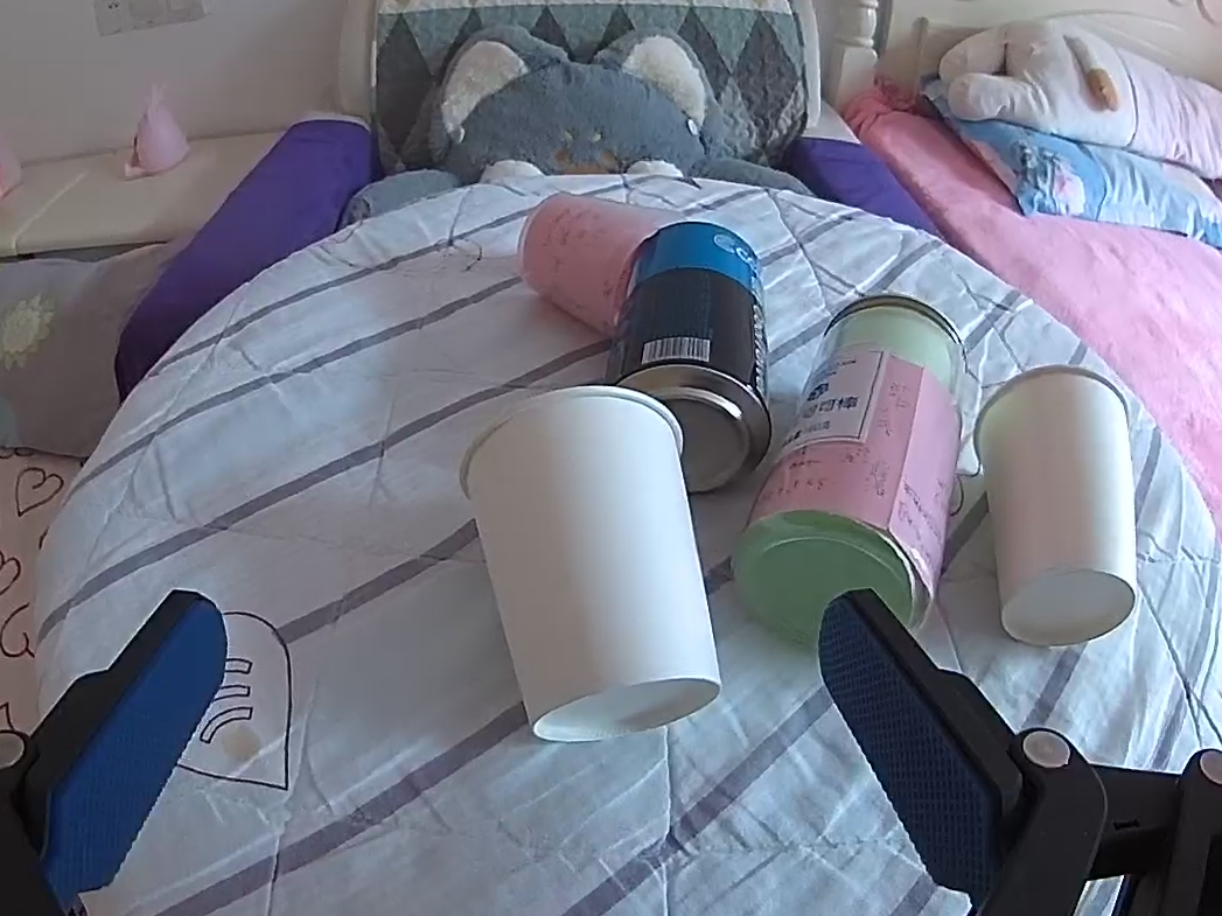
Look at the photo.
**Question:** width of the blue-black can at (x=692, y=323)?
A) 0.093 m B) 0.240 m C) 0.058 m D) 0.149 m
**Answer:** C

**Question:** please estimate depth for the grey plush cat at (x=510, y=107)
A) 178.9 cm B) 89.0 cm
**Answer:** B

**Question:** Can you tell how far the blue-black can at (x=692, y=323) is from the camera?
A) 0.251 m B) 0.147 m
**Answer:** A

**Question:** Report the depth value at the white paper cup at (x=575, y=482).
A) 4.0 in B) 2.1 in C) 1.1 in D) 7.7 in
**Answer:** D

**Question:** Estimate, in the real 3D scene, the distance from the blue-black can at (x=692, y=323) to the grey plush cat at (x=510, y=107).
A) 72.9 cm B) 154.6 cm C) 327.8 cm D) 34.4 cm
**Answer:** A

